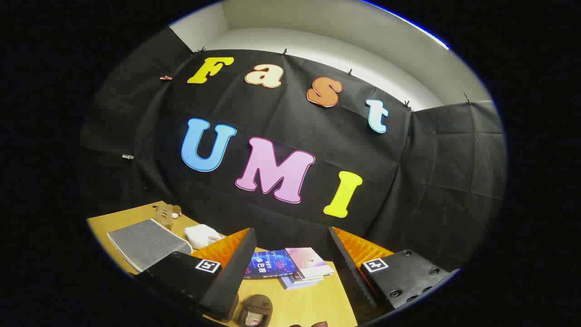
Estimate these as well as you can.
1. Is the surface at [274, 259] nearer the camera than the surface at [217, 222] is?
yes
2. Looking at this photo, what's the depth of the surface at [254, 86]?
Roughly 75.1cm.
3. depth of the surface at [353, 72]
Maybe 83.6cm.
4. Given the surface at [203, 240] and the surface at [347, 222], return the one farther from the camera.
It's the surface at [347, 222].
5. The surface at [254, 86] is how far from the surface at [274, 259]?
Approximately 104.1cm.
